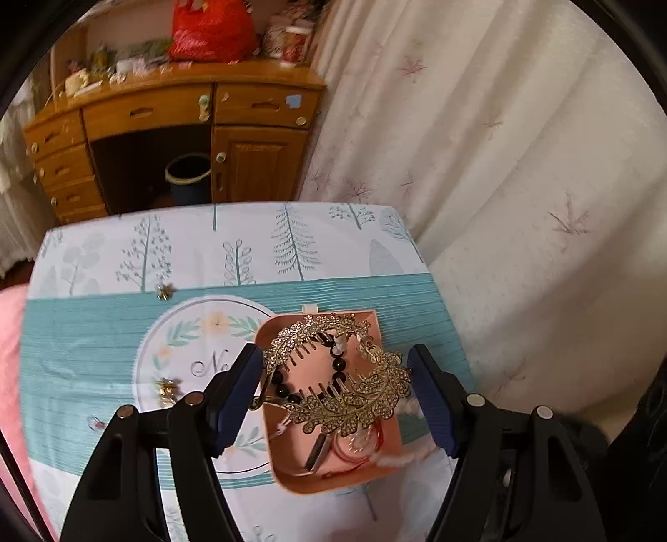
Of the two, the spot at pixel (455, 78) and the spot at pixel (302, 485), which is closest to the camera? Answer: The spot at pixel (302, 485).
Of the two, the spot at pixel (347, 321) and the spot at pixel (412, 265), which is closest to the camera? Answer: The spot at pixel (347, 321).
Of the two, the spot at pixel (274, 83) and the spot at pixel (150, 416), which is closest to the camera? Answer: The spot at pixel (150, 416).
Depth estimate for the spot at pixel (118, 235), please. Answer: 272 mm.
Taking depth into account, what's the distance between the spot at pixel (347, 321) and the spot at pixel (150, 416)? Answer: 99 mm.
distance from the spot at pixel (302, 485) to the spot at pixel (274, 83)? Answer: 897 mm.
Estimate the distance that separates the spot at pixel (118, 235) and the spot at pixel (455, 78). Answer: 589 mm.
